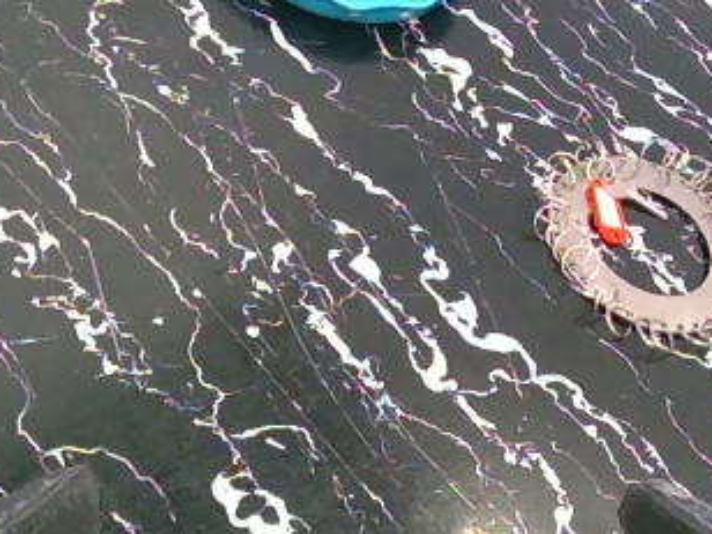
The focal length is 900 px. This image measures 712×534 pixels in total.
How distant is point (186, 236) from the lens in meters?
0.500

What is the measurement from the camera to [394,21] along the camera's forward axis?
2.113 feet

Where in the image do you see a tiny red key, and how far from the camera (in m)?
(606,220), 0.578 m

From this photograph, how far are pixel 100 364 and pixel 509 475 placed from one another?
0.215 metres

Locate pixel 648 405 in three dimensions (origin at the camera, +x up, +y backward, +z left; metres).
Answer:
(-0.079, -0.507, -0.168)

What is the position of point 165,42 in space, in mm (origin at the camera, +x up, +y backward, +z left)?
(137, -581, 118)

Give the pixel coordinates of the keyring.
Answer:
(653,248)

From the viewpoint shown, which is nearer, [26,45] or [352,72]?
[26,45]

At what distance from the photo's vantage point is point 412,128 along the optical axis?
1.934ft

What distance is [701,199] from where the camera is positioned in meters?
0.614

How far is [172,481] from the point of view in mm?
418

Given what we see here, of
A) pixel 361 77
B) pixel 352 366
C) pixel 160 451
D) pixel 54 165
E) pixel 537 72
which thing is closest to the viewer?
pixel 160 451

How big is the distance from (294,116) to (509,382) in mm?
212

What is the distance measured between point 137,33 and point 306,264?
19.2 cm

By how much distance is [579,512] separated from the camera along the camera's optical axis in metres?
0.458

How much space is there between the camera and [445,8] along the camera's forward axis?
2.189 ft

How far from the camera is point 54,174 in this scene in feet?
1.655

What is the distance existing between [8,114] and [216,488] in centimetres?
25.0

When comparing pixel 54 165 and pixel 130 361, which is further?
pixel 54 165
